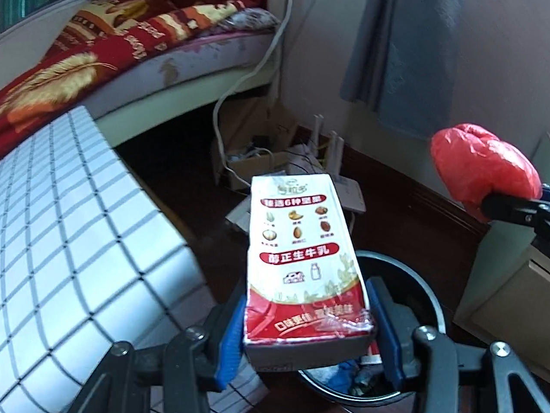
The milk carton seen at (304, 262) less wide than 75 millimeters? Yes.
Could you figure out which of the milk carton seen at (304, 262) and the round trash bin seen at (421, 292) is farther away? The round trash bin, I'd say.
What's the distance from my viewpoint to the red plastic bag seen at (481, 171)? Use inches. About 5.4 inches.
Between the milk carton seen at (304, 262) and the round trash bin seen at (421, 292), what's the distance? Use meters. Estimated: 0.334 meters.
